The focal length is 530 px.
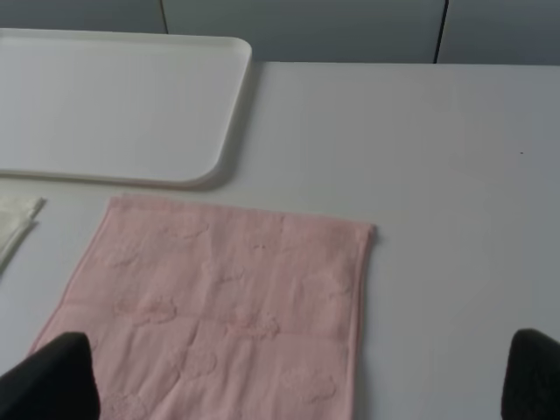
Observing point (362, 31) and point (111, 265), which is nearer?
point (111, 265)

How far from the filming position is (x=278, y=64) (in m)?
0.626

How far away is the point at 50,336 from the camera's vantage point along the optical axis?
16.04 inches

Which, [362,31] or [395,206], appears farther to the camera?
[362,31]

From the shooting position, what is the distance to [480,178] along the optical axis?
1.657 ft

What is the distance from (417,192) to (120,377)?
299 mm

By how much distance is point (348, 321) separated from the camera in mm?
408

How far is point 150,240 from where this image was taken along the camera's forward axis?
18.27 inches

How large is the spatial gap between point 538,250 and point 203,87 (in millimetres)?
386

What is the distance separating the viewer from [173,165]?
52.7cm

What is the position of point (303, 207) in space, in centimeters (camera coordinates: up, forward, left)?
(0.4, 48.6, -1.9)

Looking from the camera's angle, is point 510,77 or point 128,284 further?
point 510,77

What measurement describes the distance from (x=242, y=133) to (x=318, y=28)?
0.829 ft

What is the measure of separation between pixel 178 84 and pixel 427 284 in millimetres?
362

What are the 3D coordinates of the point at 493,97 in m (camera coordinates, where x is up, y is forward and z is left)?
(0.124, 0.582, -0.229)

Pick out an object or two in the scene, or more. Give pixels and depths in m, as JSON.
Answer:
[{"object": "pink towel", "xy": [227, 306], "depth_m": 0.418}, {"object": "tray", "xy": [115, 104], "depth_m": 0.592}]

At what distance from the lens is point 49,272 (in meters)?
0.446

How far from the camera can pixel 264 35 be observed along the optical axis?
0.738m
